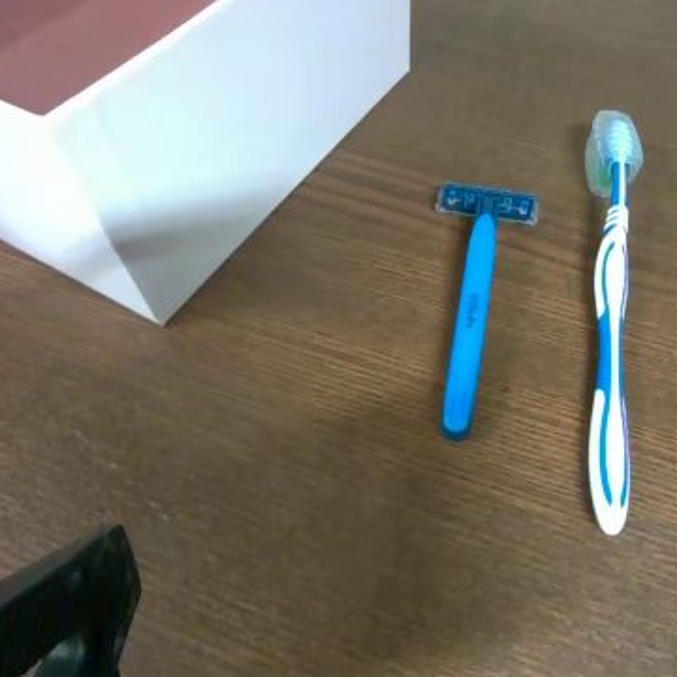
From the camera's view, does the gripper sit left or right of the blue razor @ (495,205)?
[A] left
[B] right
[A] left
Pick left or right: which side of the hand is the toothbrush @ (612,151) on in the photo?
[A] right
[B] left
[A] right
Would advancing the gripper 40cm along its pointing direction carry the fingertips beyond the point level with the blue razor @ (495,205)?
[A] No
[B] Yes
[B] Yes
